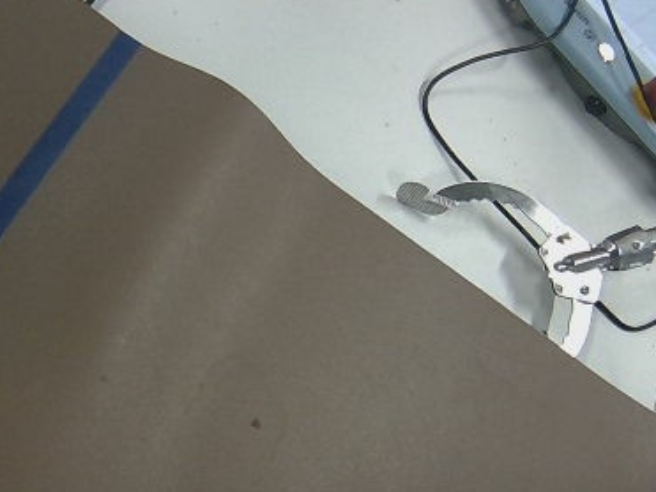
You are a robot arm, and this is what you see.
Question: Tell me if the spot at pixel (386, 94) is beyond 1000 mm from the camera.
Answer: Nope

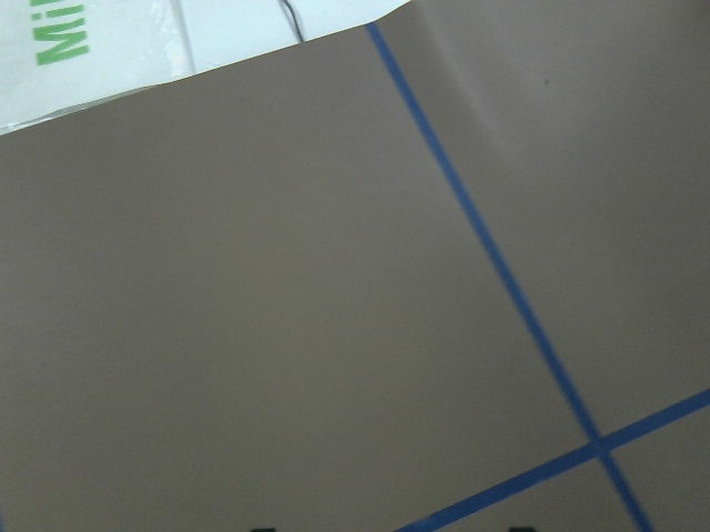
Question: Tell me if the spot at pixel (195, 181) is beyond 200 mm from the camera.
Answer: Yep

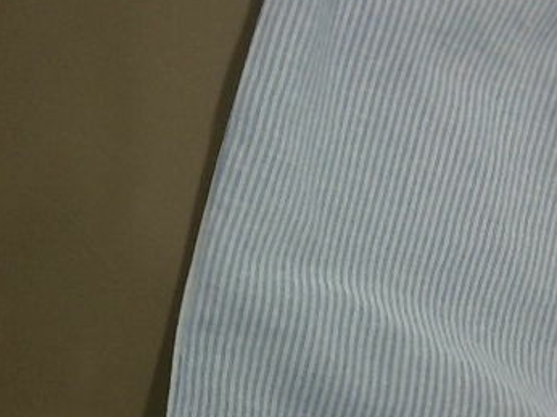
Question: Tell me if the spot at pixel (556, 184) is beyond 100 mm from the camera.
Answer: Yep

